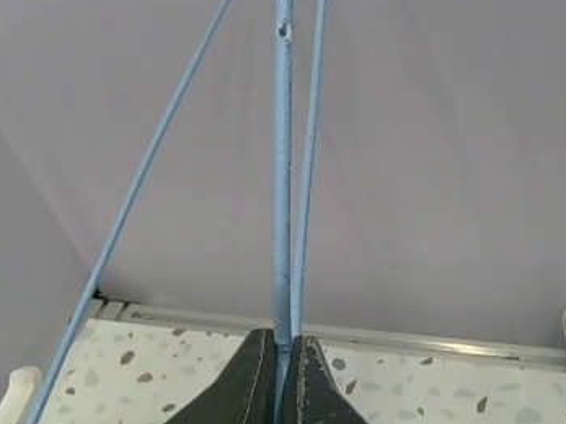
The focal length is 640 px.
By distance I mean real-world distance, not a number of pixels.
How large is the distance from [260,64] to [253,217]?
17.0cm

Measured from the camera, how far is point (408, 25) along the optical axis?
440 millimetres

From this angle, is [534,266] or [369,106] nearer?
[369,106]

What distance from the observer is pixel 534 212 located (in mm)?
512

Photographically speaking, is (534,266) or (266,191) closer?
(534,266)

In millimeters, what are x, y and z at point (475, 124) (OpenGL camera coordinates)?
(145, 66, -476)

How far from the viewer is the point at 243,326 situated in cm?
70.3

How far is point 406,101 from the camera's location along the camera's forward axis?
48.2 cm

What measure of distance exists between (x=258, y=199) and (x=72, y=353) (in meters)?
0.28

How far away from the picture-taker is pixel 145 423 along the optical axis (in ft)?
2.01

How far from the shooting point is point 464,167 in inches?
19.88

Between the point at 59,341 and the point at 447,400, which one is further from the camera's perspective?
the point at 59,341

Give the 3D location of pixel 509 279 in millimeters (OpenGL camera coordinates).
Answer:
(208, -62, -570)

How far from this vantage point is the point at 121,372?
2.192 ft

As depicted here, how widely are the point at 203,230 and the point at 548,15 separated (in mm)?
391

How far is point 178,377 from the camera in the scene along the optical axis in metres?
0.64

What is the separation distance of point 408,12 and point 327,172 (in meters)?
0.17
